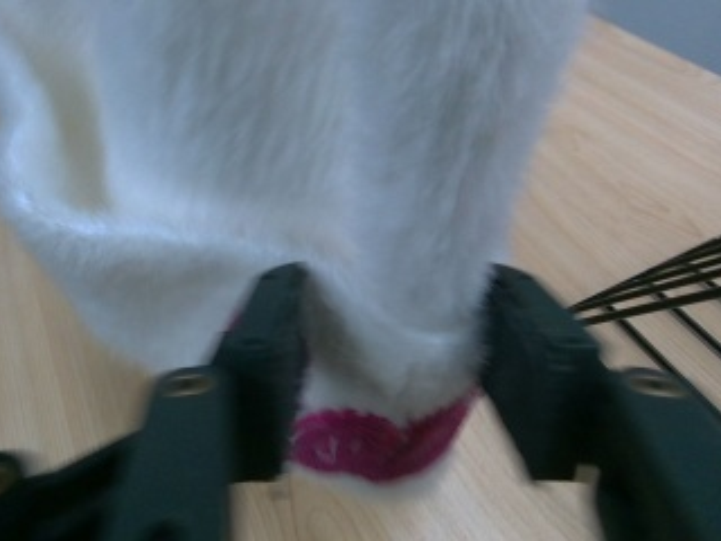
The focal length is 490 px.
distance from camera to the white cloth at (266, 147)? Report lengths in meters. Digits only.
0.122
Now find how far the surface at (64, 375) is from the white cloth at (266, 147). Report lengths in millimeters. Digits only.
186
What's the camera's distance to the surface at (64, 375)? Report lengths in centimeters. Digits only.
23.5
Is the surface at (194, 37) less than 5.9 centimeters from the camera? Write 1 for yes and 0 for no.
0
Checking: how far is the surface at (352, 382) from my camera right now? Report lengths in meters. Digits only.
0.109
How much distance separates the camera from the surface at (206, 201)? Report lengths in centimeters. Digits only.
13.6
